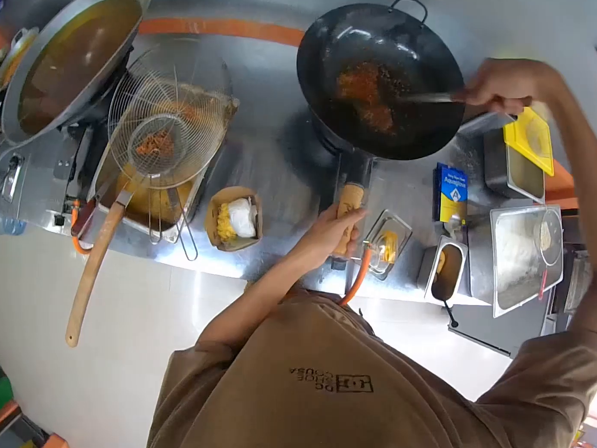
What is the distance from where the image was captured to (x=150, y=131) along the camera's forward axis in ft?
1.676

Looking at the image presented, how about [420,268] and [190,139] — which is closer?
[190,139]

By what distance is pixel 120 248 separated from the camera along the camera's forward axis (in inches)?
23.02

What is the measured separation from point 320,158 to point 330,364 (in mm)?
547

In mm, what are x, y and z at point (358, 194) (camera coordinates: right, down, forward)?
(105, -53, 458)

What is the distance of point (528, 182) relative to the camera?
0.754m

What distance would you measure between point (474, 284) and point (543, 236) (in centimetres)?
41.6

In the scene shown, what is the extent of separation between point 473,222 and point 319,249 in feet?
1.944

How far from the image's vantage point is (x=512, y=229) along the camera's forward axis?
761mm

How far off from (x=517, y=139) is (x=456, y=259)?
19.39 inches

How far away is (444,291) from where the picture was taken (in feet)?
2.139

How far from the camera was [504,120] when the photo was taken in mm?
601

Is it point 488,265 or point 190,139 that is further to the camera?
point 488,265

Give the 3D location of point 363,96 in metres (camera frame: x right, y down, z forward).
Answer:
(0.147, -0.308, 0.567)

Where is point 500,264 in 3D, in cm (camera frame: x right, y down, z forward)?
(72.3, 14.1, 73.8)

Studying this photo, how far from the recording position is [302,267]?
16.64 inches

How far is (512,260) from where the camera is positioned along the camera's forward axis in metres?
0.746

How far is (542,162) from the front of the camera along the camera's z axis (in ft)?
2.094

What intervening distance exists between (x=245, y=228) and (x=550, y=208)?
3.746 ft

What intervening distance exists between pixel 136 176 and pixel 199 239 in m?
0.230
